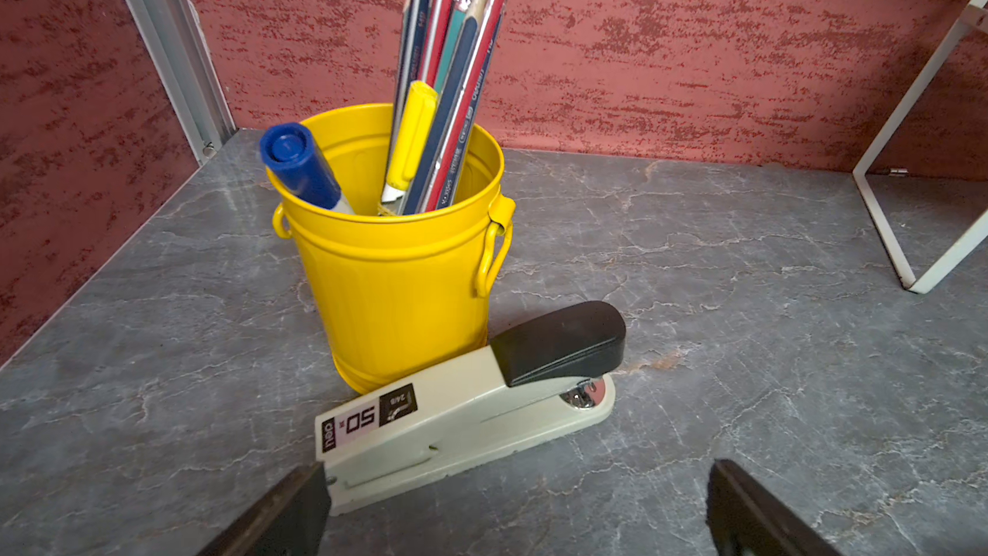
Q: What's the horizontal offset of the yellow pencil cup at column 402, row 277 from the tool tip in this view?
A: About 43 mm left, I think.
Q: How far do the arm's fingertips sit from the stapler at column 527, row 389?
A: 78 mm away.
Q: What is the vertical displacement of the yellow pencil cup at column 402, row 277 from the gripper axis in the end effector's frame?
A: Roughly 12 mm up.
Q: By how much should the gripper move forward to bring its tips level with the yellow pencil cup at column 402, row 277?
A: About 73 mm along the axis.
